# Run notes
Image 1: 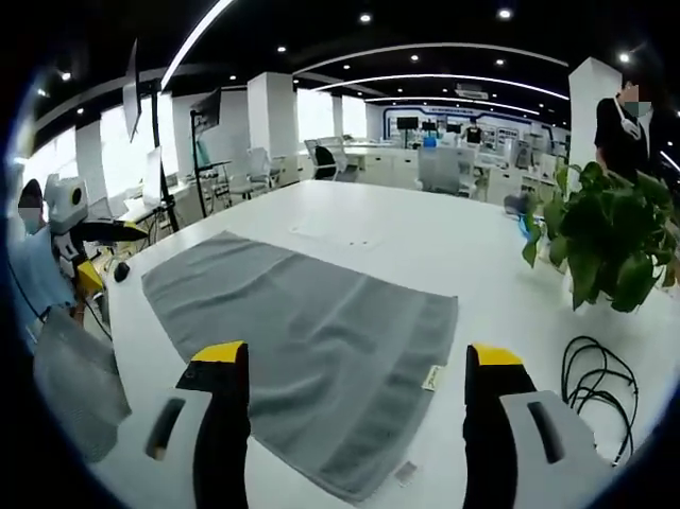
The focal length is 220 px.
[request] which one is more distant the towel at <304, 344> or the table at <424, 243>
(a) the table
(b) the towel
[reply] (a) the table
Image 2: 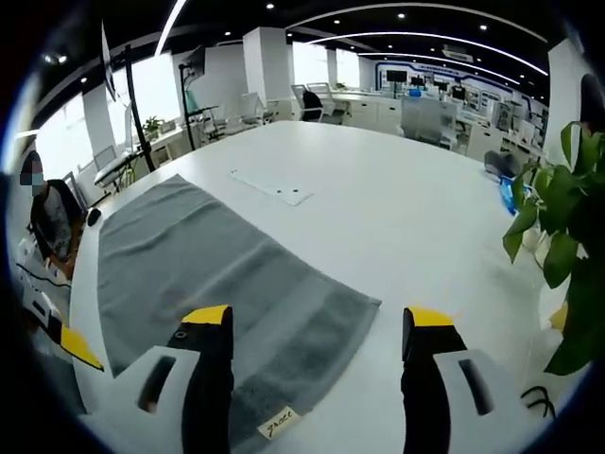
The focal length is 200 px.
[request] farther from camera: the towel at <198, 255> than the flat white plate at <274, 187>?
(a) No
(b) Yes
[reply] (a) No
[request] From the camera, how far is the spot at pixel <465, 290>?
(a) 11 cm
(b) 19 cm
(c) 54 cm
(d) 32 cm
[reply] (b) 19 cm
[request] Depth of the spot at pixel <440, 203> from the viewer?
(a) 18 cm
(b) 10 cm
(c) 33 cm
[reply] (c) 33 cm
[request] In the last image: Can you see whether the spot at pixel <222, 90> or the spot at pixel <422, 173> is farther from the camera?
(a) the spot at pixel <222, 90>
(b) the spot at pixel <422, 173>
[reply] (a) the spot at pixel <222, 90>
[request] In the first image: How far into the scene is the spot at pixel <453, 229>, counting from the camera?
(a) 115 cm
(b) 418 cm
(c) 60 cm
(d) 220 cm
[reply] (c) 60 cm
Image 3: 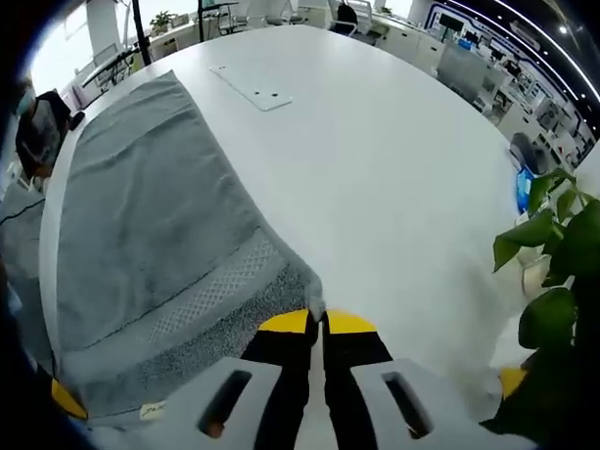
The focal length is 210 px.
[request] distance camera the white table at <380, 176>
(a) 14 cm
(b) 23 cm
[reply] (b) 23 cm
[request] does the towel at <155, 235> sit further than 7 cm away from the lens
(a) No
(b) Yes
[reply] (b) Yes
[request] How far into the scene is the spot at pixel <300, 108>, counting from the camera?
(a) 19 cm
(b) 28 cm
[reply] (b) 28 cm
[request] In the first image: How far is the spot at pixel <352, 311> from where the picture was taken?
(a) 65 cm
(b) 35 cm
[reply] (b) 35 cm
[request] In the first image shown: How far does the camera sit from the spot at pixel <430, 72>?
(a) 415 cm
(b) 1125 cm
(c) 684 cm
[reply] (a) 415 cm
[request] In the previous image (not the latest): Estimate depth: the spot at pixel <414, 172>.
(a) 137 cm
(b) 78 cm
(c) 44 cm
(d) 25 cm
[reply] (c) 44 cm
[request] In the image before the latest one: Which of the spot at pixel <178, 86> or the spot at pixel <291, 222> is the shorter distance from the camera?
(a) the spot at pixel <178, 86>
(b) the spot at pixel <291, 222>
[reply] (b) the spot at pixel <291, 222>
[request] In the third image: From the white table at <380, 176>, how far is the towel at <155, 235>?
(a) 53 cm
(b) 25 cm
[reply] (b) 25 cm
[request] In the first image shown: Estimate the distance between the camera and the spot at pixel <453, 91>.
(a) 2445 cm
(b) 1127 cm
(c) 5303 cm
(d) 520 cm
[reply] (d) 520 cm
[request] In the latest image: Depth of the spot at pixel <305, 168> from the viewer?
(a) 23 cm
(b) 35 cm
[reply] (a) 23 cm
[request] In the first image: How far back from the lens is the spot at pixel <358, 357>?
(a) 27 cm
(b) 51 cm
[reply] (a) 27 cm
